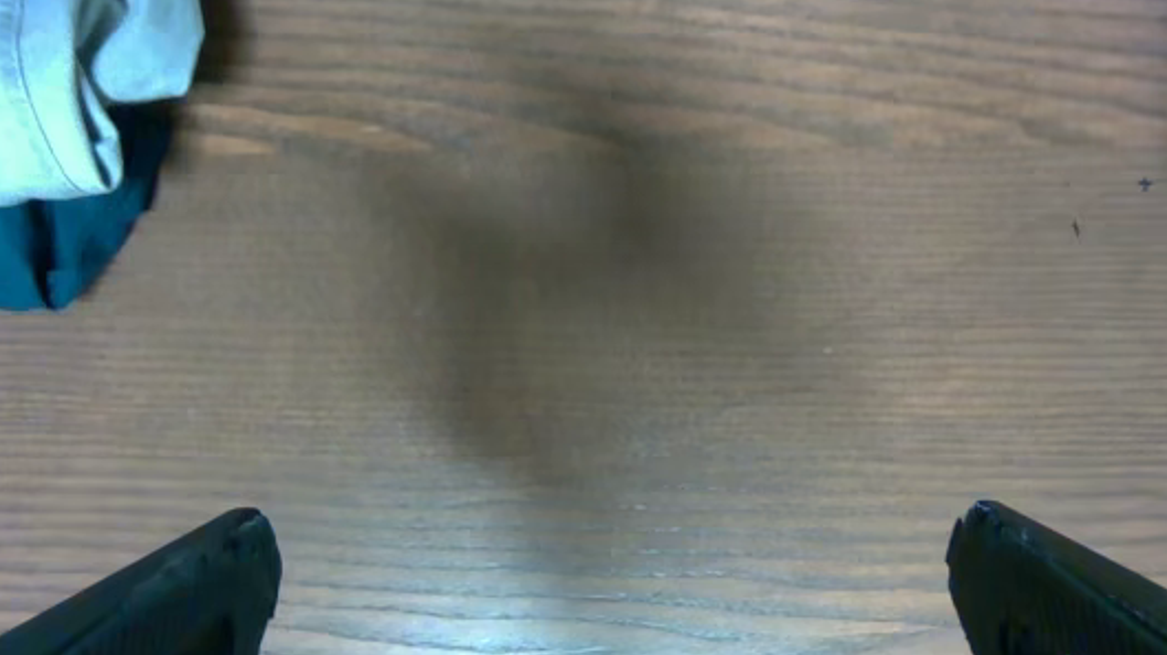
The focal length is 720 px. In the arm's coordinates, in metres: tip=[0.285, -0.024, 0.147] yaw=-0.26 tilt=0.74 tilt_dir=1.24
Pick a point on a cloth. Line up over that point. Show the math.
Cloth: pixel (54, 36)
Spot straight below the gripper: (580, 513)
Offset right in the picture ≈ -0.165 m
Offset up in the picture ≈ 0.137 m
Picture right, in the arm's axes = (cos(yaw), sin(yaw)) = (cos(-0.26), sin(-0.26)) = (0.966, -0.257)
Picture up, in the arm's axes = (-sin(yaw), cos(yaw)) = (0.257, 0.966)
Move = offset right · picture right + offset up · picture up = -0.165 · (0.966, -0.257) + 0.137 · (0.257, 0.966) = (-0.124, 0.175) m
Goal = tip + move = (0.285, -0.024) + (-0.124, 0.175) = (0.161, 0.151) m
Length of the move = √((-0.124)² + 0.175²) = 0.214 m
Lined up to begin with (within 0.02 m)? 0.214 ≥ 0.02, so no
